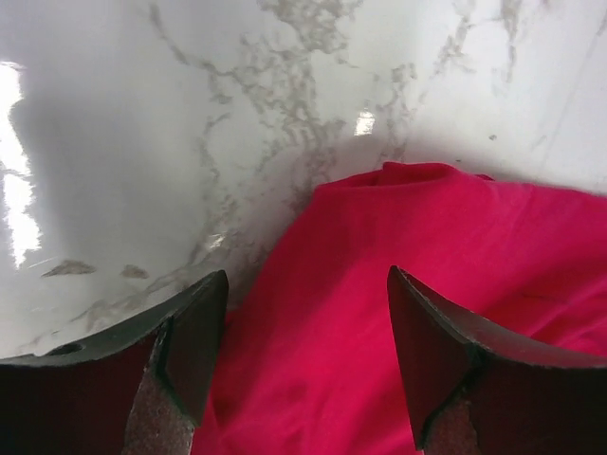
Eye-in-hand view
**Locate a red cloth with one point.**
<379, 285>

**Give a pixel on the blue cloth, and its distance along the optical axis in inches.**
No blue cloth in view, so I can't say.

